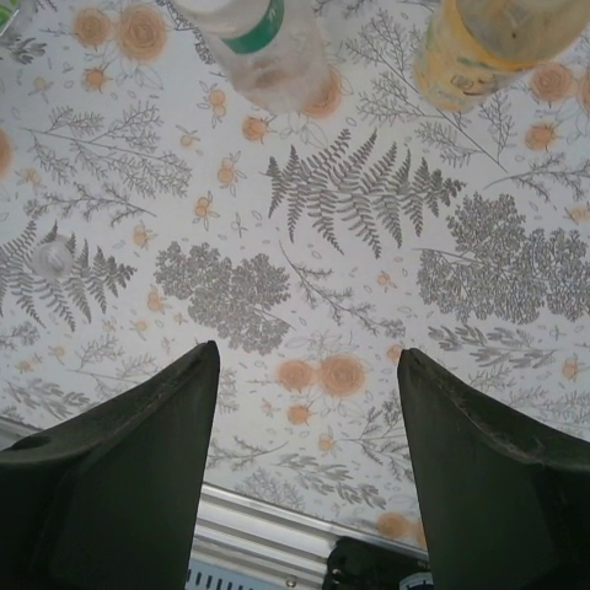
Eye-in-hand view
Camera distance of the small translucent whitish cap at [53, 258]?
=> 0.435 metres.
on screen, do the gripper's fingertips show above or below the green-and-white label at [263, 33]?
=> Below.
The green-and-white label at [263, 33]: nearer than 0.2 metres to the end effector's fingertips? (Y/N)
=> Y.
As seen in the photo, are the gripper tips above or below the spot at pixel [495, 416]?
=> Above.
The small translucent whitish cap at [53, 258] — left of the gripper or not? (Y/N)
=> Y.
